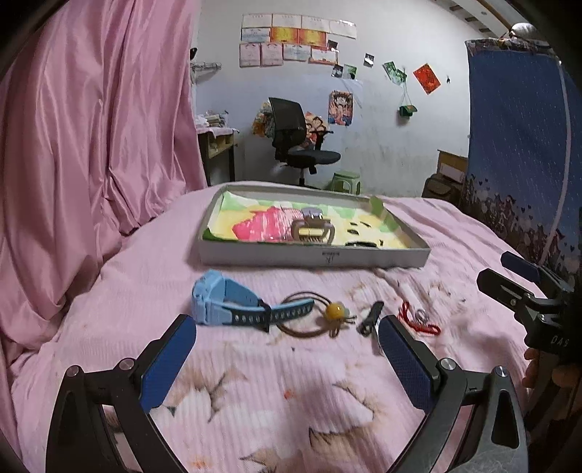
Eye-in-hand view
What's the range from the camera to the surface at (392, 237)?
15.7 inches
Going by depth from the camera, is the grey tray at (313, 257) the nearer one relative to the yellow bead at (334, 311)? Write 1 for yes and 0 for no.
0
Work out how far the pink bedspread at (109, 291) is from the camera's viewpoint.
7.7 inches
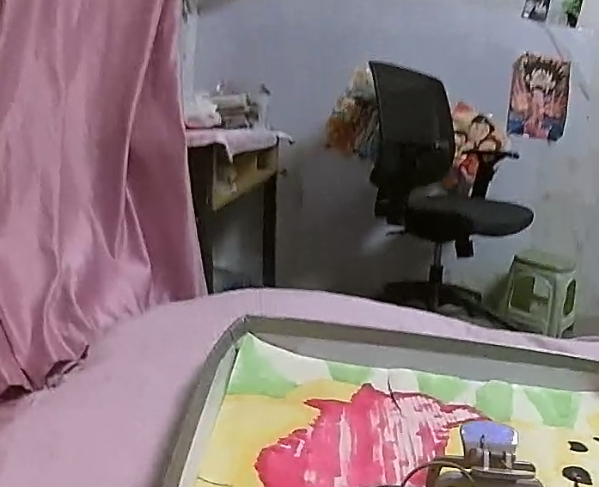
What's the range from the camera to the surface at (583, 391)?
16.3 inches
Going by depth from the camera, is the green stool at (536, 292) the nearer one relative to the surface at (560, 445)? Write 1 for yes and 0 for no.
0
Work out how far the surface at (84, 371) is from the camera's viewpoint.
16.8 inches
